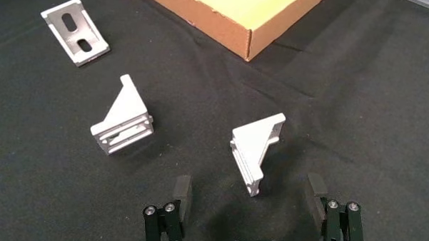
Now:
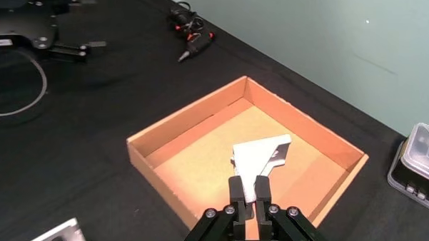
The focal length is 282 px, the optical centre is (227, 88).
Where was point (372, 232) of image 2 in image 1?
[355, 18]
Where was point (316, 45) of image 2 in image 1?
out of view
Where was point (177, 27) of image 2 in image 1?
out of view
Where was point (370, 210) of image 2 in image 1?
[355, 5]
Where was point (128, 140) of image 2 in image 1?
out of view
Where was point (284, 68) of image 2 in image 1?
out of view
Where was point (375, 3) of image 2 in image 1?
out of view
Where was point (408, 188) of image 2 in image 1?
out of view
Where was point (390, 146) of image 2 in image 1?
out of view
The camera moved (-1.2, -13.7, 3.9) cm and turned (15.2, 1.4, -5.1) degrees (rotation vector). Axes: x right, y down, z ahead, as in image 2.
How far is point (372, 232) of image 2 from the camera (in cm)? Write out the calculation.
Match in image 1: (355, 18)
Lens distortion: small
Corrected for the turn = (355, 18) rotated by (-15.2, -1.4, 5.1) degrees = (346, 105)
Disparity in y = 105 - 232 = -127 px
Pixels from centre = 105 - 88 = 17 px
Depth = (focal length × move down - pixels from centre × move ahead) / disparity = (282 × (-13.7) - 17 × 3.9) / (-127) = (-3863.4 - 66.3) / (-127) = -3929.7 / (-127) = 30.9 cm
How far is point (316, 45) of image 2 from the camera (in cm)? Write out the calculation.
Match in image 1: out of view, so can't triangulate
Depth ≈ 78.4 cm
